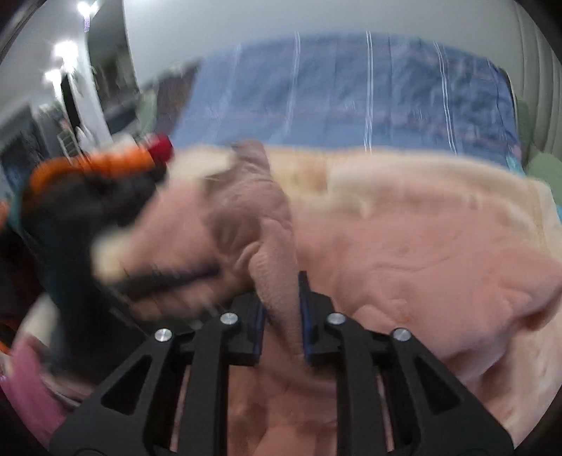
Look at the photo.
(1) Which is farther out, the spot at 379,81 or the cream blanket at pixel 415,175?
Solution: spot at 379,81
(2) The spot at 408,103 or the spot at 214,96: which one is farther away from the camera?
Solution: spot at 214,96
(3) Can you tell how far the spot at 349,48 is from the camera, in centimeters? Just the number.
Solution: 63.0
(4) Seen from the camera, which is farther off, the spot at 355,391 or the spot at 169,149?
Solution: spot at 169,149
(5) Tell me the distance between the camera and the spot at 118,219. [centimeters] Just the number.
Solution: 30.4
